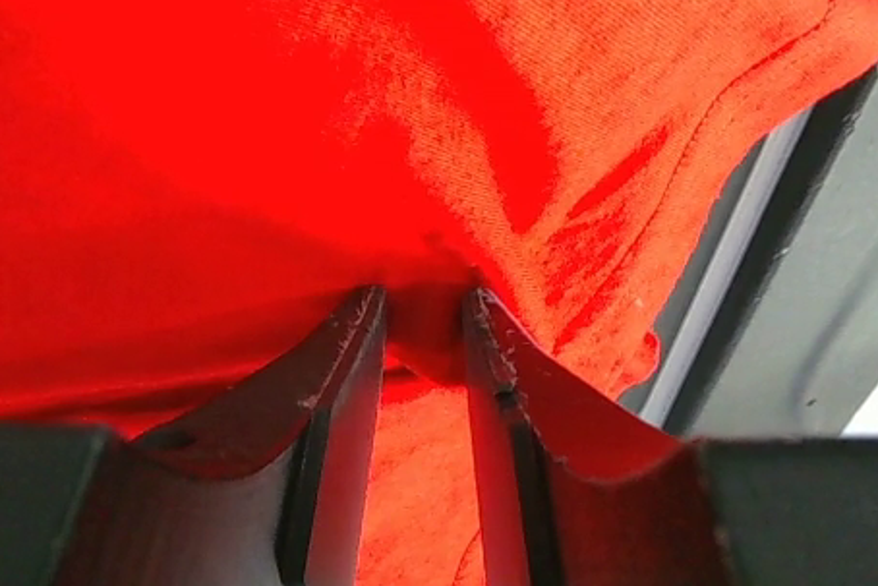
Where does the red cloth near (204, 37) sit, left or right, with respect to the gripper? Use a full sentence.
With the gripper as reference, the red cloth sits to the left.

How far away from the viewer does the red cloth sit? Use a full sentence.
The range from the camera to the red cloth is 10.0 cm.

